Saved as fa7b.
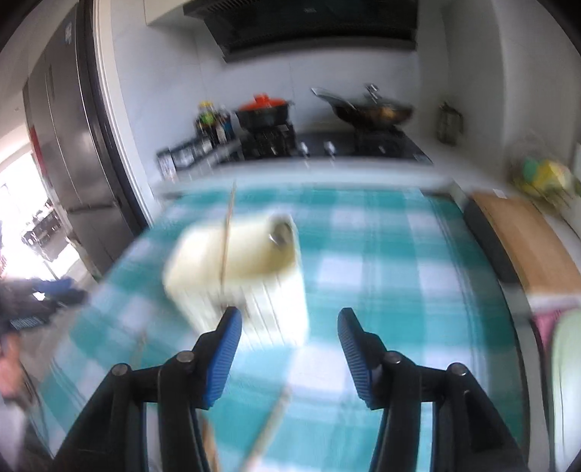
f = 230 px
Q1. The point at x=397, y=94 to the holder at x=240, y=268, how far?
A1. Roughly 107.8 centimeters.

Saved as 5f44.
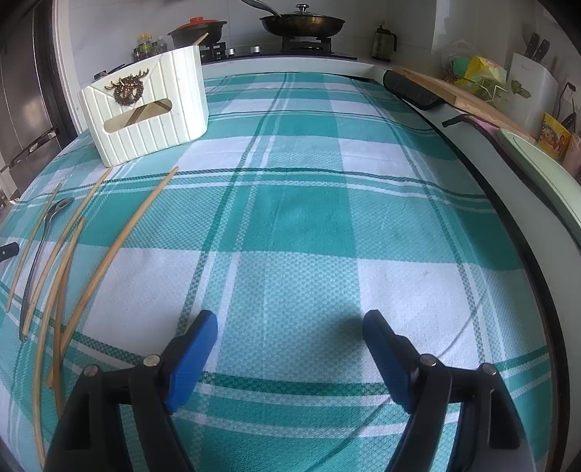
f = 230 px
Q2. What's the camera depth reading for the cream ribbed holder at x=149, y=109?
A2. It's about 20.9 centimeters away.

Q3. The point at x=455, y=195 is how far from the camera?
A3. 19.3 centimeters from the camera.

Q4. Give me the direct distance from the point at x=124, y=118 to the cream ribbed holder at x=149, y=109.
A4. 3.4 centimeters

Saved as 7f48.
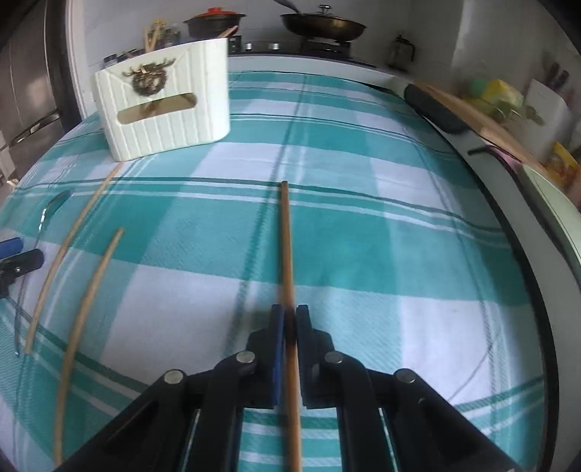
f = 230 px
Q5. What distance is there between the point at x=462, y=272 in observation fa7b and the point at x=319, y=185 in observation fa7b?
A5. About 44.3 centimeters apart.

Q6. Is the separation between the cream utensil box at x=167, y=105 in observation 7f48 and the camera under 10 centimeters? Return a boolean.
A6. false

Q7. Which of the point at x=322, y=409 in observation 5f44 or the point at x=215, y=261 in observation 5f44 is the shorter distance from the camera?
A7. The point at x=322, y=409 in observation 5f44, by the look of it.

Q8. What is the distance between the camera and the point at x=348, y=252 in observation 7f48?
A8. The camera is 15.8 centimeters from the point at x=348, y=252 in observation 7f48.

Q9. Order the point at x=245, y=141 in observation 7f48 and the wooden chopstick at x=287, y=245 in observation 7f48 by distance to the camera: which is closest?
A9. Looks like the wooden chopstick at x=287, y=245 in observation 7f48.

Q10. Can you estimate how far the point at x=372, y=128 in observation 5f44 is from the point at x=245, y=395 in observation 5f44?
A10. 32.6 centimeters or so.

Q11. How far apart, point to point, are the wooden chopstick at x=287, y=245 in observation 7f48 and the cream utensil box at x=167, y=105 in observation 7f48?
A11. It comes to 20.0 centimeters.

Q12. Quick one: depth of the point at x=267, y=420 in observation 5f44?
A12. Maybe 8.2 centimeters.

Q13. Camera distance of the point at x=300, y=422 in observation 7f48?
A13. Roughly 8.7 centimeters.

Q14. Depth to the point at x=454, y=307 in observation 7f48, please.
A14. About 13.2 centimeters from the camera.

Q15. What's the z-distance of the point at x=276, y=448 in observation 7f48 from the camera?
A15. Depth: 7.7 centimeters.

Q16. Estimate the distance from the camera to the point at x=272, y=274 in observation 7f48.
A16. Approximately 14.3 centimeters.

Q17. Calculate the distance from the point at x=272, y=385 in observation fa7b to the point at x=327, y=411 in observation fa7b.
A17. I get 7.7 centimeters.

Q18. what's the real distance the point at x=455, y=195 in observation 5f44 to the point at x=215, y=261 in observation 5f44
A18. Roughly 22.9 centimeters.

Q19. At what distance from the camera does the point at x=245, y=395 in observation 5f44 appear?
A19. The depth is 9.0 centimeters.

